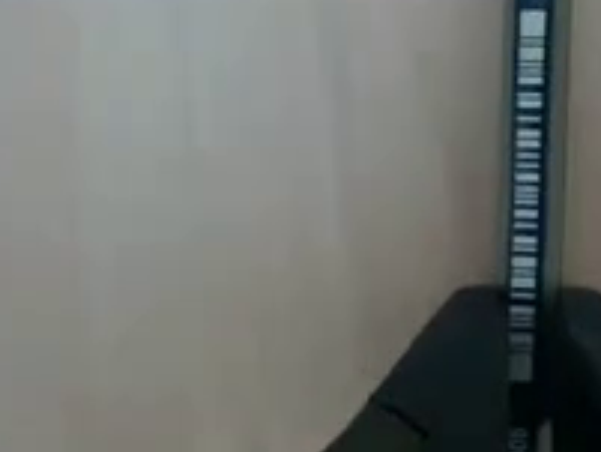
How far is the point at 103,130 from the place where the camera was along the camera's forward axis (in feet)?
0.364

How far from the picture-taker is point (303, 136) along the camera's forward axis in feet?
0.348

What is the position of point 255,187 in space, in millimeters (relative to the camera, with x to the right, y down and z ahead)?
(-4, -4, 108)

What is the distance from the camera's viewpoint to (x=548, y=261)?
9.9 centimetres

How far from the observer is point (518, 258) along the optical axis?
10.0 centimetres

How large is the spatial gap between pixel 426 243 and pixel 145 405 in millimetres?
36

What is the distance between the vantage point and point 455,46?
102 mm

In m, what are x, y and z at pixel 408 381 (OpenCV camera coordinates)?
(0.009, 0.013, 0.080)

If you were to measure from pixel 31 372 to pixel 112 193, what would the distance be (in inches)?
0.87

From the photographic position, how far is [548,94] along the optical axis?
98mm

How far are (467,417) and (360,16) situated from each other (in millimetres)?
49

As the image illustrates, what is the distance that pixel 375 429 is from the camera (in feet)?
0.236

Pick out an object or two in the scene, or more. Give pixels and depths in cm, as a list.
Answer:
- dark pencil [527,70]: 9.9 cm

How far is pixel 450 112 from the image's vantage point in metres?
0.102
